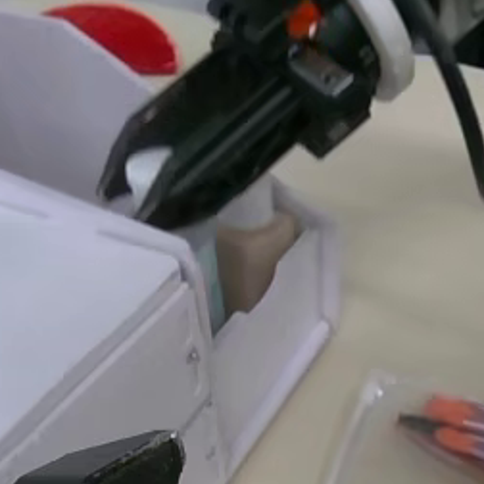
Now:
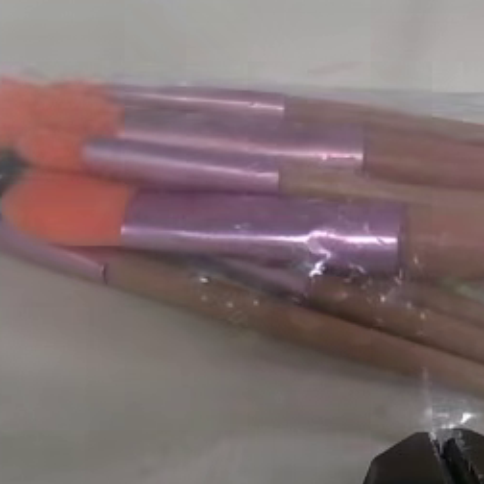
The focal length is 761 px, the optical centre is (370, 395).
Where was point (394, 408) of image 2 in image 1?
out of view
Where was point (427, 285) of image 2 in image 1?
out of view
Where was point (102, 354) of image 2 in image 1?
out of view
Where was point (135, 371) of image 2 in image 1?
out of view
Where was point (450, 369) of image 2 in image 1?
out of view
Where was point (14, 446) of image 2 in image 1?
out of view
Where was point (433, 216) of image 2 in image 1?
out of view
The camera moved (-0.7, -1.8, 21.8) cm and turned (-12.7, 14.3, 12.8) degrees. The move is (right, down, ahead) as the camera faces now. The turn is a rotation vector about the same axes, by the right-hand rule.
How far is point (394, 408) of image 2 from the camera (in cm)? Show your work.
Same point in image 1: out of view, so can't triangulate
Depth by eye ≈ 10.5 cm
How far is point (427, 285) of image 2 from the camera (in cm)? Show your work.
Same point in image 1: out of view, so can't triangulate
Depth by eye ≈ 11.3 cm
